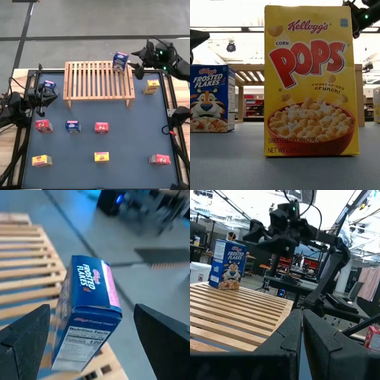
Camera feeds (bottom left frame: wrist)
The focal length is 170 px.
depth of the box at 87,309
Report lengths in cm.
13
